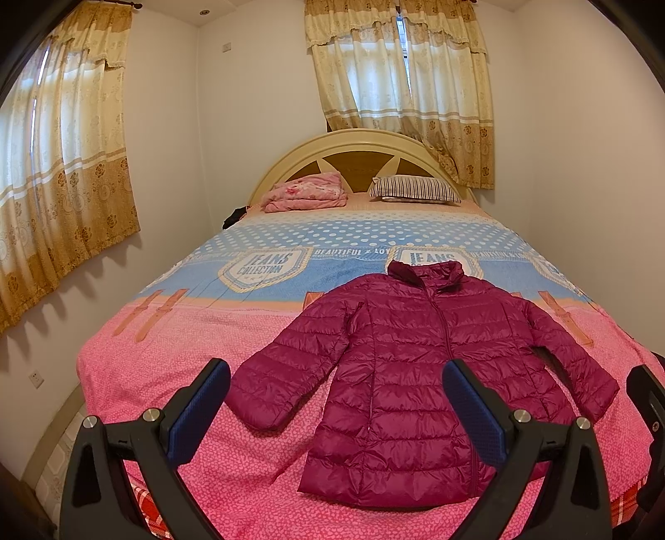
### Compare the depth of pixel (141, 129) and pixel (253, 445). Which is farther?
pixel (141, 129)

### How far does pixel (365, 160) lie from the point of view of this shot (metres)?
1.79

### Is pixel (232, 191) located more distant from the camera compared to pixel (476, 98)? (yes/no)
yes

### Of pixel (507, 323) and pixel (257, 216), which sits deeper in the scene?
pixel (257, 216)

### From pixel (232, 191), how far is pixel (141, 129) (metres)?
1.05

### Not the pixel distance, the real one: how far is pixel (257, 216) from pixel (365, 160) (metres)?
0.93

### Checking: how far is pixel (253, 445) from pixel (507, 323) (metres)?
0.51

